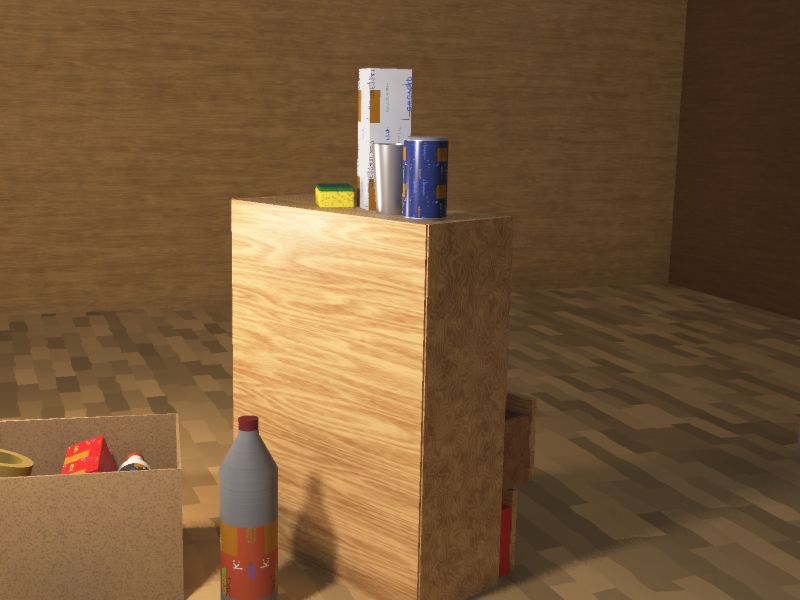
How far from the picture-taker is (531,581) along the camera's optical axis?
178.2 centimetres

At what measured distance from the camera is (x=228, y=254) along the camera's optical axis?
4.060 metres

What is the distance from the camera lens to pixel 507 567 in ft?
5.900

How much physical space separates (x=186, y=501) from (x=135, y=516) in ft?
1.524

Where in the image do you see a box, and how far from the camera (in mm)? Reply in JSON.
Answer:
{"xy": [380, 121], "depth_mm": 1684}

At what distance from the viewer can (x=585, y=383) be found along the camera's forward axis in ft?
10.010

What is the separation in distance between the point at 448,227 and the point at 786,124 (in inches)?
114.35

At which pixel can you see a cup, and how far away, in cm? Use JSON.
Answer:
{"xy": [388, 177], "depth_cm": 163.1}

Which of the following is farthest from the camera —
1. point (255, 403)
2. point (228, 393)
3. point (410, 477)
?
point (228, 393)

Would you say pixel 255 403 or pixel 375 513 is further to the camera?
pixel 255 403

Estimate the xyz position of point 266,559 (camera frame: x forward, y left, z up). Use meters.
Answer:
(1.610, 0.201, -0.391)

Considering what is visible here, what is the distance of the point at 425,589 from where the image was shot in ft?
5.378

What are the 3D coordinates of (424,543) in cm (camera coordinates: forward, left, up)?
(162.2, -3.7, -36.9)

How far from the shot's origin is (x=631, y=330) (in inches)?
148.83

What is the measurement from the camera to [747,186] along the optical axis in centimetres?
426.9

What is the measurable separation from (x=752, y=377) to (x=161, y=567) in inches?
81.21

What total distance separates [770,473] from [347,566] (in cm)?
107.2

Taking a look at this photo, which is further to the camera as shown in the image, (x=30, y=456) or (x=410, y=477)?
(x=30, y=456)

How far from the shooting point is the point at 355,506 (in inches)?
67.31
